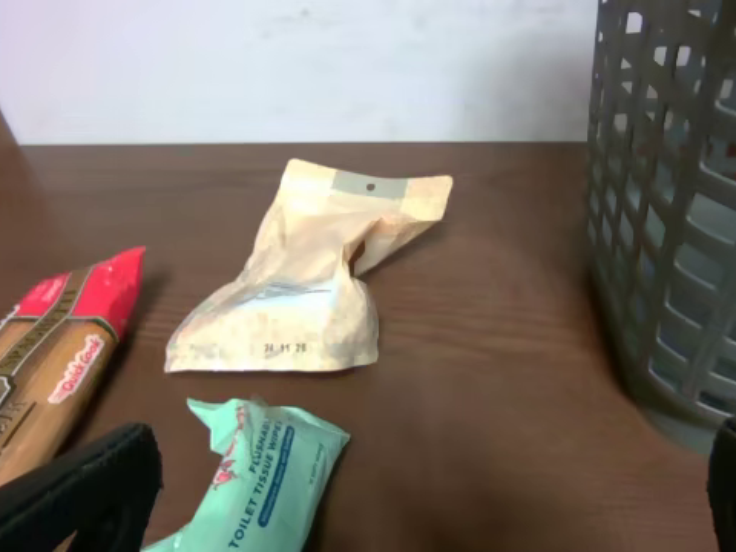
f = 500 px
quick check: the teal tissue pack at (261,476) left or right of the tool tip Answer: left
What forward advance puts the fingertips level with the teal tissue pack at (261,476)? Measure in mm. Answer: roughly 83 millimeters
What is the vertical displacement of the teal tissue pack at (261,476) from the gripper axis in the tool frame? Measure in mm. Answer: 98 millimeters down
